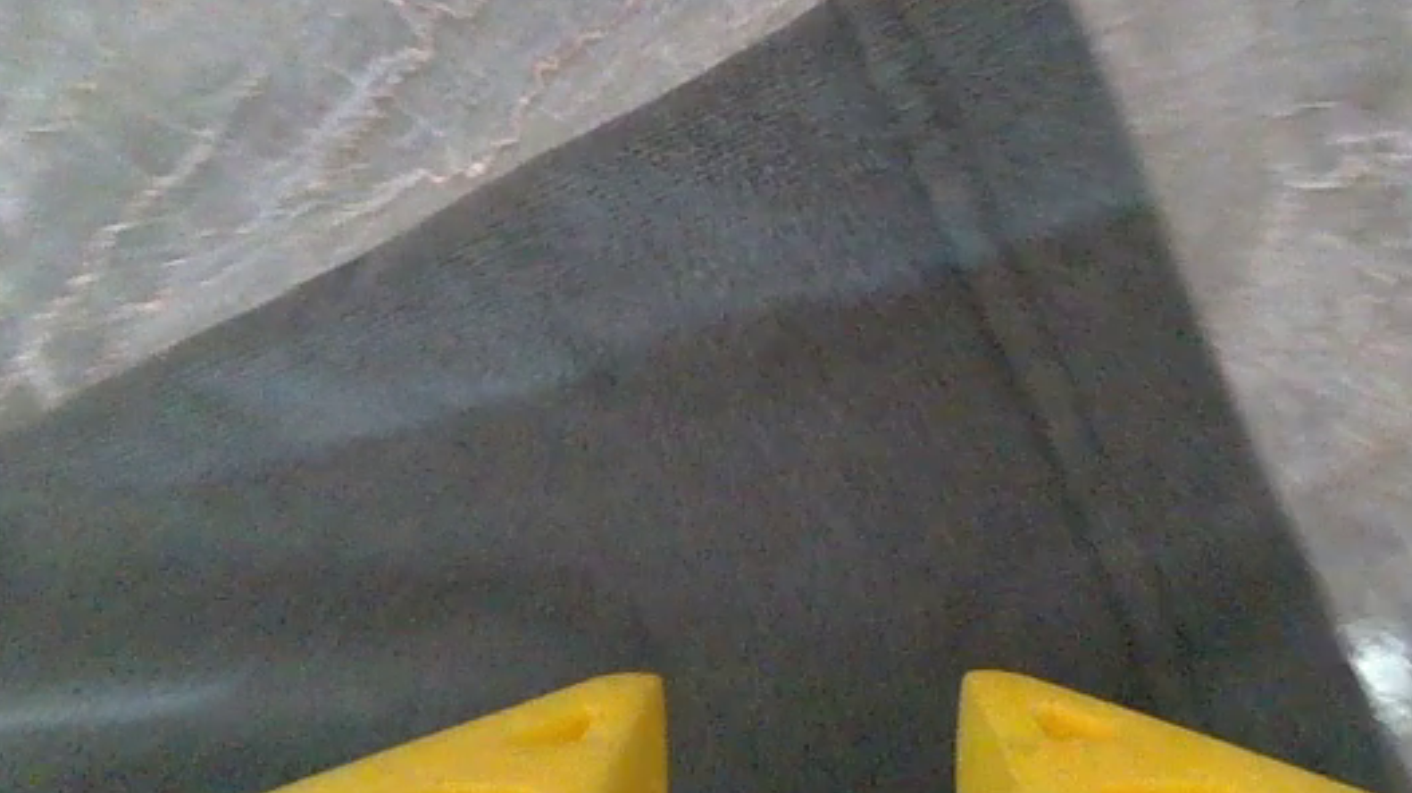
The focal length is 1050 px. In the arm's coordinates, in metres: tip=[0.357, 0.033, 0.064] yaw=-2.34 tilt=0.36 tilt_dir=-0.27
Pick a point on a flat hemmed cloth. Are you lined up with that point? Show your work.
Flat hemmed cloth: at (751, 389)
Where the gripper would land: (877, 545)
Gap right in the picture ~ -0.016 m
Gap up in the picture ~ 0.021 m
Picture right, in the arm's axes = (cos(yaw), sin(yaw)) = (cos(-2.34), sin(-2.34)) = (-0.696, -0.718)
Picture up, in the arm's axes = (-sin(yaw), cos(yaw)) = (0.718, -0.696)
Move = gap right * picture right + gap up * picture up = -0.016 * (-0.696, -0.718) + 0.021 * (0.718, -0.696) = (0.026, -0.003) m
New position = tip + move = (0.357, 0.033) + (0.026, -0.003) = (0.383, 0.030) m
Length of the move = sqrt(0.026**2 + (-0.003)**2) = 0.026 m
Lined up (within 0.02 m)? 0.026 >= 0.02, so no
